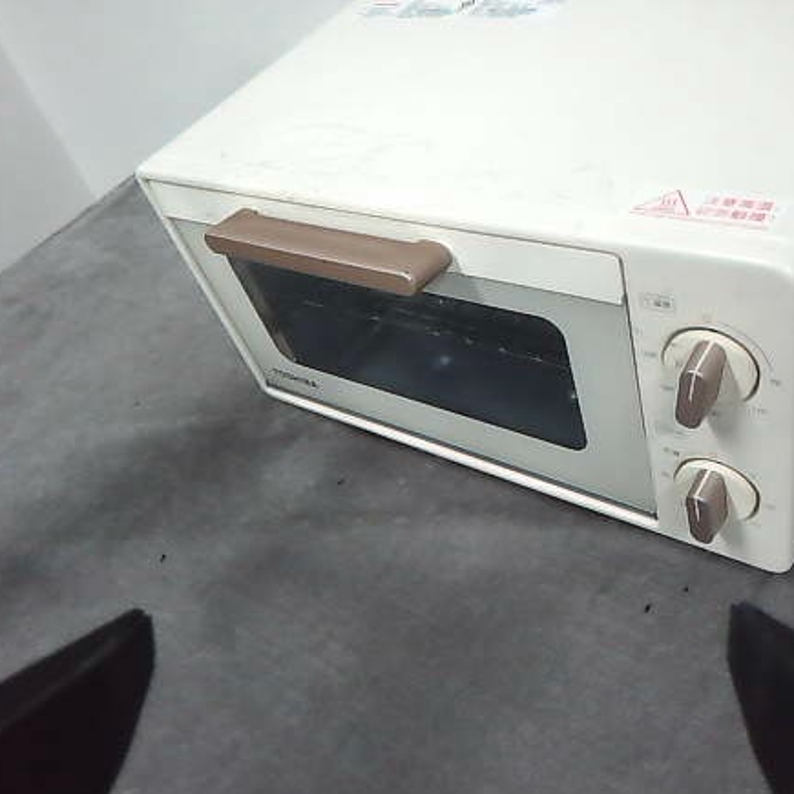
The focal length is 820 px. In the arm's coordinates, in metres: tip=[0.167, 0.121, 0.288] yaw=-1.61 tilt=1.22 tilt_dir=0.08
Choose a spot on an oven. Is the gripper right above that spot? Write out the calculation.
Oven: at (572, 256)
Where the gripper would land: below the image
Error right in the image ~ 0.030 m
Error up in the image ~ 0.204 m
Image right, in the arm's axes = (cos(yaw), sin(yaw)) = (cos(-1.61), sin(-1.61)) = (-0.039, -0.999)
Image up, in the arm's axes = (-sin(yaw), cos(yaw)) = (0.999, -0.039)
Move = error right * image right + error up * image up = 0.030 * (-0.039, -0.999) + 0.204 * (0.999, -0.039) = (0.203, -0.038) m
Target = tip + move = (0.167, 0.121) + (0.203, -0.038) = (0.370, 0.083) m
Length of the move = sqrt(0.203**2 + (-0.038)**2) = 0.207 m
Lined up (within 0.02 m)? 0.207 >= 0.02, so no
